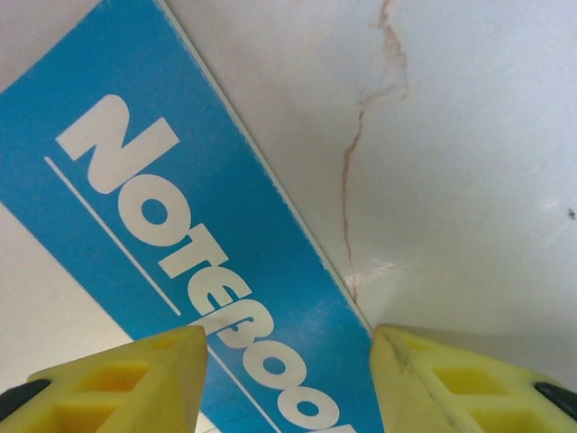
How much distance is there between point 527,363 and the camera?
3.19 inches

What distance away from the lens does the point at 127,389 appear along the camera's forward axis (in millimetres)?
73

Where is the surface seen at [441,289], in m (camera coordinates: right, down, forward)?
(0.034, 0.016, 0.078)

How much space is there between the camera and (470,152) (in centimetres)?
6.3

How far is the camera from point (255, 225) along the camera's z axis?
0.276 feet

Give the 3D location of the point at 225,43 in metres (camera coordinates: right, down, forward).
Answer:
(-0.012, -0.033, 0.067)

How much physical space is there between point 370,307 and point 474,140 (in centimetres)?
4.5

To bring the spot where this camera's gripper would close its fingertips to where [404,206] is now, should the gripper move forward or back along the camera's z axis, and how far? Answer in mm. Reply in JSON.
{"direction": "back", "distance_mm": 22}

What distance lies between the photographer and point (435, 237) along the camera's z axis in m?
0.073

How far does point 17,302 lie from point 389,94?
145 mm

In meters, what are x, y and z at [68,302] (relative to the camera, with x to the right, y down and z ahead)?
(-0.075, 0.030, 0.120)

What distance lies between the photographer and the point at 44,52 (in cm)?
8.0

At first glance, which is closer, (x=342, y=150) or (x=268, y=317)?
(x=342, y=150)

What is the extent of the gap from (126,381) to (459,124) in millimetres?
82

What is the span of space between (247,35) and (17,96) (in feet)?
0.200

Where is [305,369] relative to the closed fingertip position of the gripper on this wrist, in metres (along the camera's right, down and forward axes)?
(0.004, 0.011, 0.010)

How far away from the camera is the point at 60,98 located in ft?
0.270

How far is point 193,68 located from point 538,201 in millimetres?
70

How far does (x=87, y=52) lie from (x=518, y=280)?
0.336 ft

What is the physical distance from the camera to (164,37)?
2.72 inches

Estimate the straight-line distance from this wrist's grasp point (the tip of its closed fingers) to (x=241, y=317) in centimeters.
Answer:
1.7

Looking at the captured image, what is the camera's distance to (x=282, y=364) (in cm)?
10.5

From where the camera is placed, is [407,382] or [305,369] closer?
[407,382]

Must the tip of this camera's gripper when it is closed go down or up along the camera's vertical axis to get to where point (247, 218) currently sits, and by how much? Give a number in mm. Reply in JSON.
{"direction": "up", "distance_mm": 33}

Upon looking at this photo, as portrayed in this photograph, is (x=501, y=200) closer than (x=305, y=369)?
Yes
